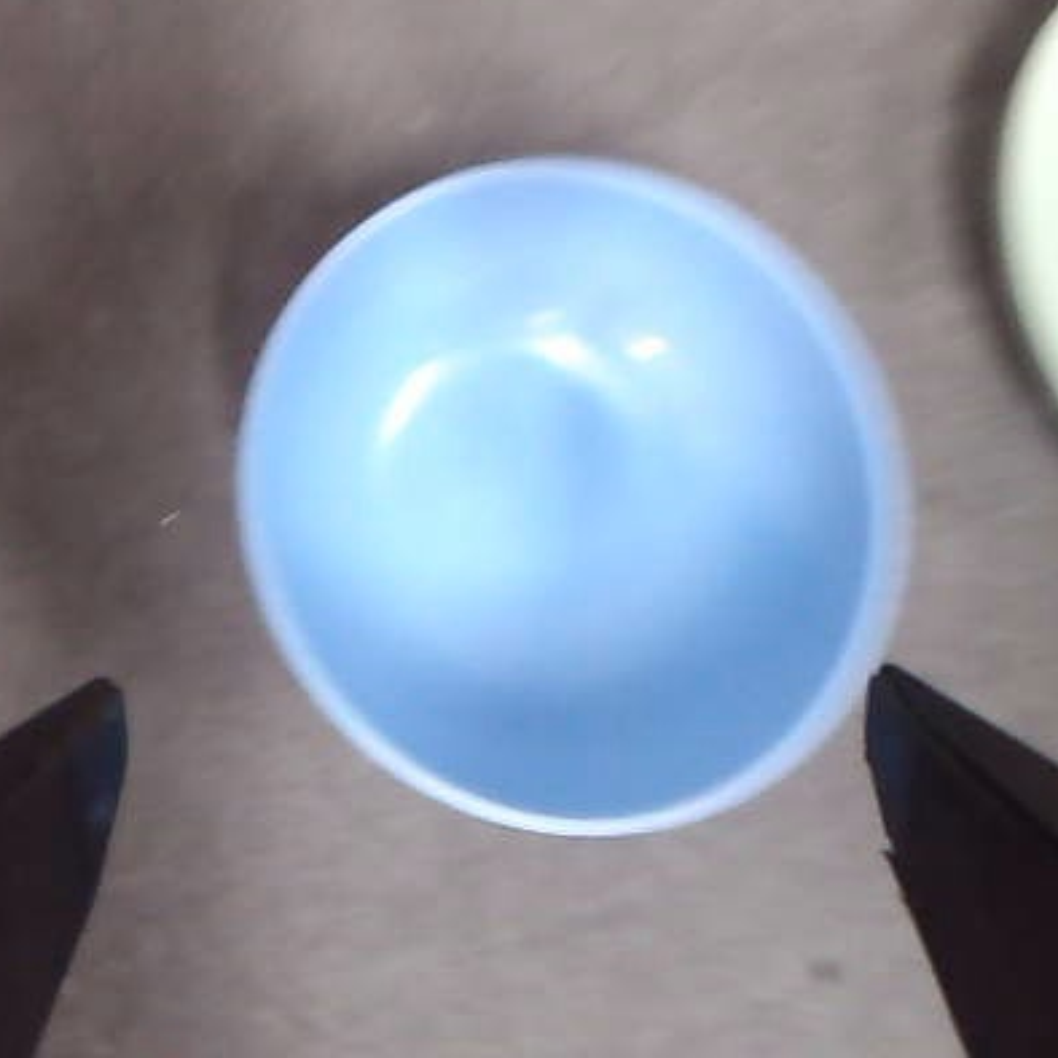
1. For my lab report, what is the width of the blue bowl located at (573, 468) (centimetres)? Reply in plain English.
To fit around the blue bowl located at (573, 468), the fingers should spread 14.1 centimetres.
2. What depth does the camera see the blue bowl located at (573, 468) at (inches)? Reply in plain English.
The range from the camera to the blue bowl located at (573, 468) is 11.4 inches.
